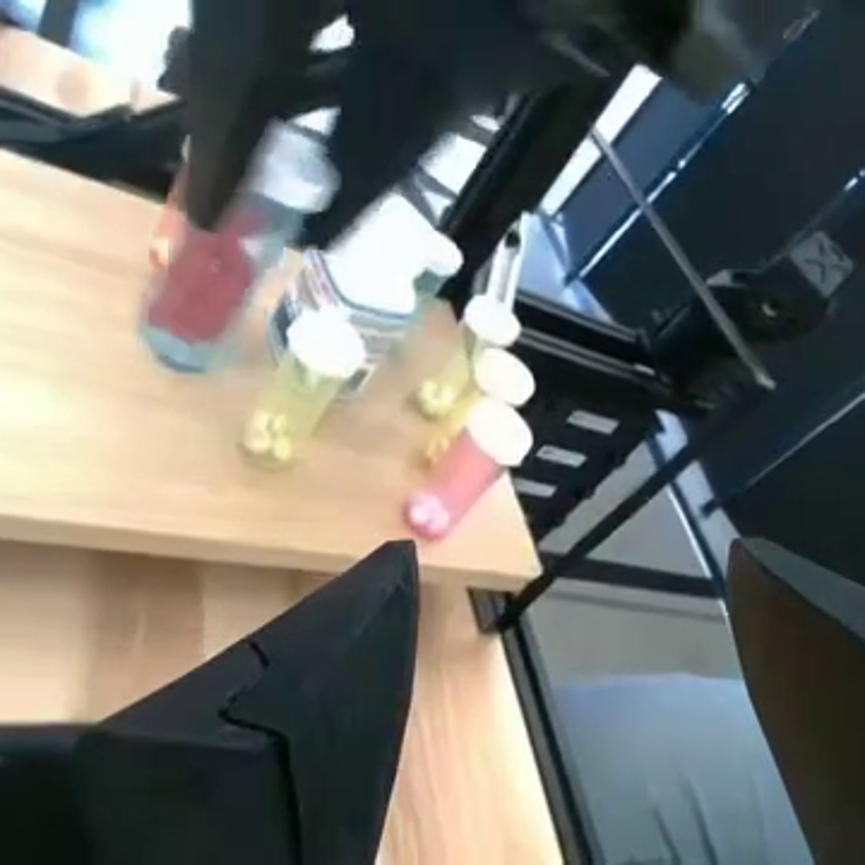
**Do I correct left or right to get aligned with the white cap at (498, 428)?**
left

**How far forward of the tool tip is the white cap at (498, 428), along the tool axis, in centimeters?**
18.0

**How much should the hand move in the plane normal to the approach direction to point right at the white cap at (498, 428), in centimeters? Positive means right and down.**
[-1.2, 4.1]

